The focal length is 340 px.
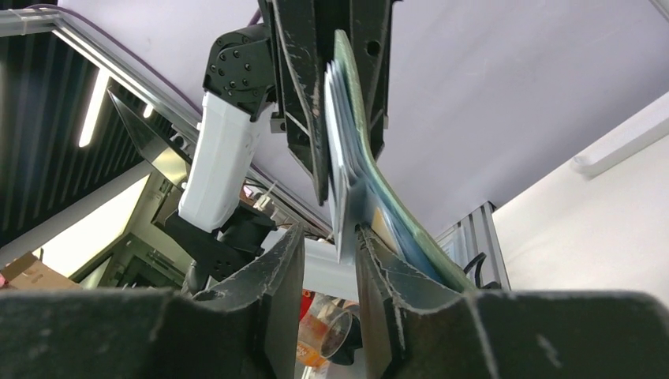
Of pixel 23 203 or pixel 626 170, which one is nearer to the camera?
pixel 626 170

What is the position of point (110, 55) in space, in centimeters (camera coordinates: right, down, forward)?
(-46.2, -28.1, 70.3)

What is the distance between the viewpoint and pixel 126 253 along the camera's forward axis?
472.9 centimetres

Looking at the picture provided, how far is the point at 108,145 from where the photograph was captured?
12.045ft

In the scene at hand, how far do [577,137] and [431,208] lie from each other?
0.927ft

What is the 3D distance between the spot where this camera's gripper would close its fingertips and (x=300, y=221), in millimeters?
640

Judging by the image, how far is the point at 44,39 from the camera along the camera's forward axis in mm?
2208

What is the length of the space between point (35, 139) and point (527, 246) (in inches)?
136.67

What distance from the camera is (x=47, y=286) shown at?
2824 mm

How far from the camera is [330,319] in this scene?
708mm

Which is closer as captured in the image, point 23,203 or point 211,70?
point 211,70

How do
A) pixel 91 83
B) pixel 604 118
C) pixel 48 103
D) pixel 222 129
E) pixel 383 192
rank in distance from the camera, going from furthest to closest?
pixel 91 83, pixel 48 103, pixel 604 118, pixel 222 129, pixel 383 192

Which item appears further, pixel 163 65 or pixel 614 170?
pixel 163 65

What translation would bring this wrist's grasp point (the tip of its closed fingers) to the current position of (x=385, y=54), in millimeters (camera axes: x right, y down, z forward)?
(33, -98, 54)

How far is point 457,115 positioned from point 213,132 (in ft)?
1.43

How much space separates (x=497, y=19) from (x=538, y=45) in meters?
0.08

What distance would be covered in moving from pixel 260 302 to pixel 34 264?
380.8 cm

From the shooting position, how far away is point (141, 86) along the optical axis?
2.319 feet

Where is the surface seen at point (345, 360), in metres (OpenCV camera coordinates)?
(0.025, 0.341, 0.683)

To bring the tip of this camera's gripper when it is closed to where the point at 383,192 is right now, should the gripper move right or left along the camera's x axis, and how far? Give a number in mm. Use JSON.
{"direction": "right", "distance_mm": 20}

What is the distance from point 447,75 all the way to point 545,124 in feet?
0.61

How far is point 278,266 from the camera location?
3.74 inches

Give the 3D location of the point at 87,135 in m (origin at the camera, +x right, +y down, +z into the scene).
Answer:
(-2.311, -0.521, 3.191)

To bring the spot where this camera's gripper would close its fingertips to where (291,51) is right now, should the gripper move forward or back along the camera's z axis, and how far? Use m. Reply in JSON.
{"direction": "forward", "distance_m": 0.026}

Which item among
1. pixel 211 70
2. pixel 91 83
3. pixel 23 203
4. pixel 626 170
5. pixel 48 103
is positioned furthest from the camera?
pixel 23 203

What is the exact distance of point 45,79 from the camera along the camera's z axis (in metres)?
2.40

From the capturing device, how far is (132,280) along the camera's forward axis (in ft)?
15.48
